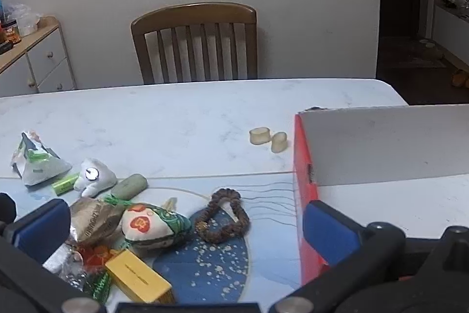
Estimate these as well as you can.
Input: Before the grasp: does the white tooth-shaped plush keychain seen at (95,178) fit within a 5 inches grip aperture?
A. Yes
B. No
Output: A. Yes
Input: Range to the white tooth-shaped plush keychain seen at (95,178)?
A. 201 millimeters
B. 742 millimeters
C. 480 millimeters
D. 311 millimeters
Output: C. 480 millimeters
